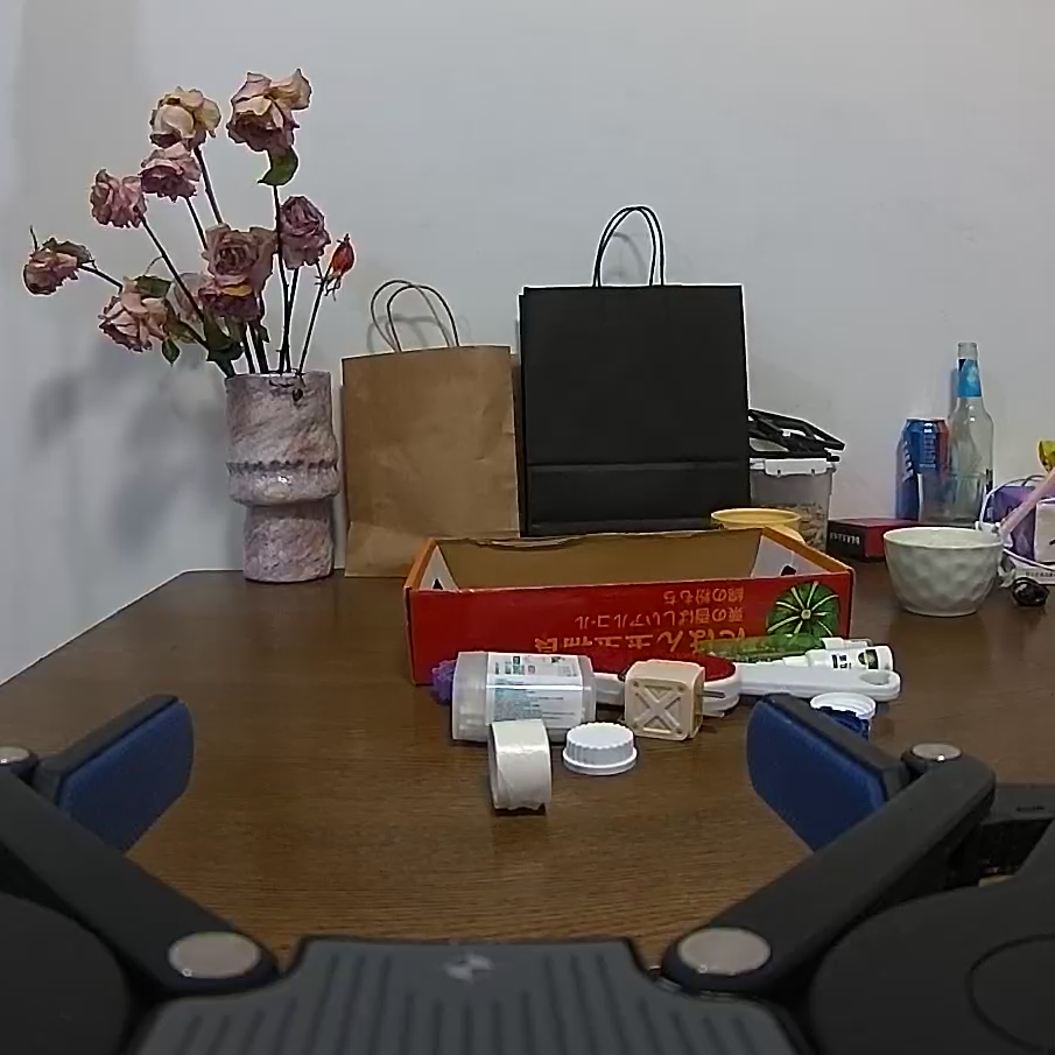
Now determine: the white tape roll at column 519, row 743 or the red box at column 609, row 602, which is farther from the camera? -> red box
